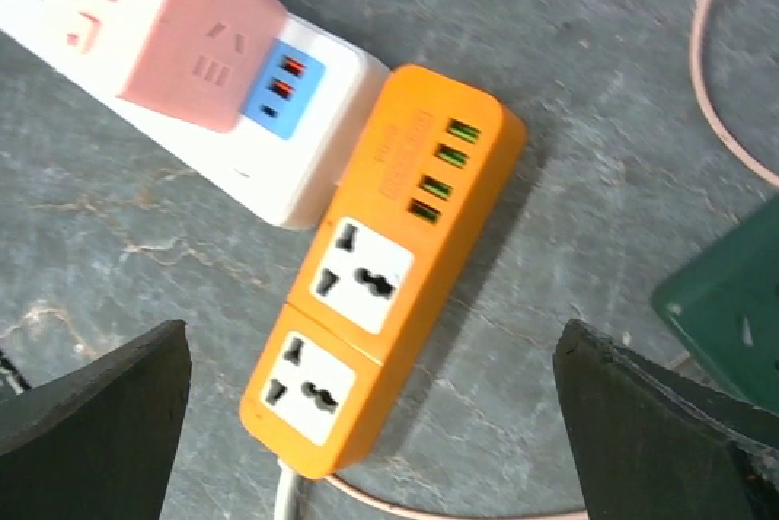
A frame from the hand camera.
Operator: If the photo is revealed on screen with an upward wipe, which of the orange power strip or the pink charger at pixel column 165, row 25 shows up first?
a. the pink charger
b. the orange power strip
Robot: b.
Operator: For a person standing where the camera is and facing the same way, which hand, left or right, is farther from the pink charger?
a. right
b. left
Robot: a.
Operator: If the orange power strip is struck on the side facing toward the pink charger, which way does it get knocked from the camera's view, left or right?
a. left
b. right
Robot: b.
